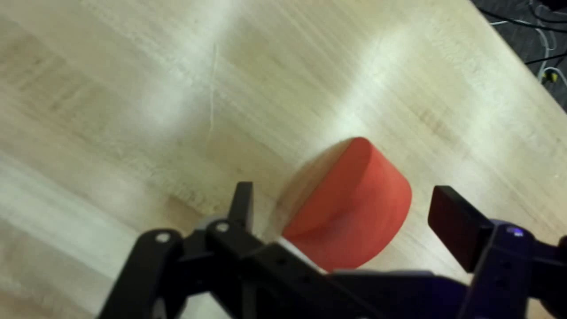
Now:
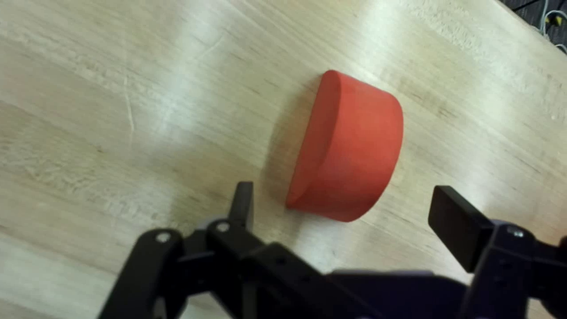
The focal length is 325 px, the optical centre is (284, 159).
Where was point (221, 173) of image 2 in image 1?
[276, 179]
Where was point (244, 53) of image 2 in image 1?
[311, 77]
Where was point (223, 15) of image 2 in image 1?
[299, 41]
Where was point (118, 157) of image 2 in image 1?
[194, 152]
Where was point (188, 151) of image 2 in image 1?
[252, 155]
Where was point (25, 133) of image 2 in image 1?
[121, 119]
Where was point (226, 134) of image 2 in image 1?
[286, 144]
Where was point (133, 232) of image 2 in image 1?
[195, 219]
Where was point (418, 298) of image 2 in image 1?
on the gripper
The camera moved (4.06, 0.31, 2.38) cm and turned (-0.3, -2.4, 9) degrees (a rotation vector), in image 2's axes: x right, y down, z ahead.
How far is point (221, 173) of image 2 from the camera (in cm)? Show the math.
Match in image 1: (276, 179)
Lens distortion: small
With the camera's turn undone = (276, 179) rotated by (0.3, 2.4, -9) degrees = (293, 177)
Shift in x = 293 - 221 = 72 px
Pixels from centre = 293 - 284 = 9 px
Depth = (focal length * move right - pixels from centre * move ahead) / shift = (325 * 4.06 - 9 * 2.38) / 72 = (1319.5 - 21.42) / 72 = 1298.08 / 72 = 18.0 cm
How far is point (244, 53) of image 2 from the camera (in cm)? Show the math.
Match in image 1: (311, 77)
Lens distortion: small
With the camera's turn undone = (311, 77) rotated by (0.3, 2.4, -9) degrees = (311, 71)
Shift in x = 311 - 244 = 67 px
Pixels from centre = 311 - 284 = 27 px
Depth = (focal length * move right - pixels from centre * move ahead) / shift = (325 * 4.06 - 27 * 2.38) / 67 = (1319.5 - 64.26) / 67 = 1255.24 / 67 = 18.7 cm
